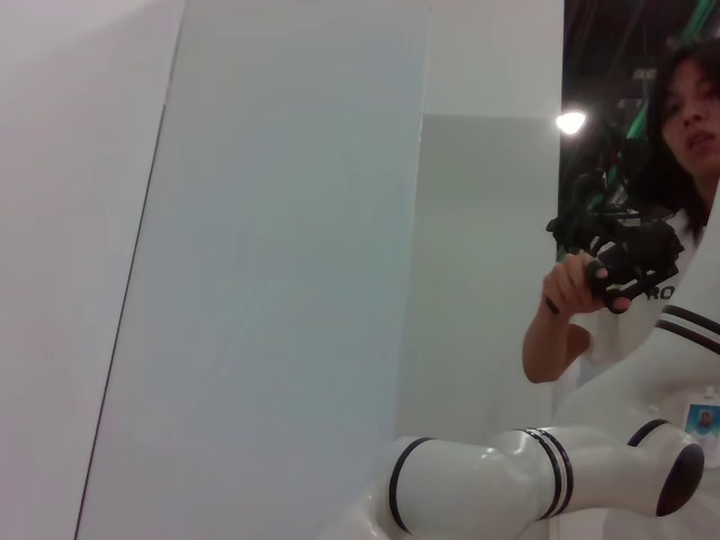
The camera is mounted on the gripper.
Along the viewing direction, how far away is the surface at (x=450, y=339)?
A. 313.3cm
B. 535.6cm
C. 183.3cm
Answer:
C. 183.3cm
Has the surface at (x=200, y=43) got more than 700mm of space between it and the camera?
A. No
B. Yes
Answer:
B. Yes
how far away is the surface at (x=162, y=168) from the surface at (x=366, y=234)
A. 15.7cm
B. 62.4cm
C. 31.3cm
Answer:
C. 31.3cm
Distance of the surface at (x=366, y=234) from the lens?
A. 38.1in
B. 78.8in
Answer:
A. 38.1in
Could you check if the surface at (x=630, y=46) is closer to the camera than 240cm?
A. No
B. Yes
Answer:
A. No
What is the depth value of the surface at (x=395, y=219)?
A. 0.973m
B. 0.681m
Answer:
A. 0.973m
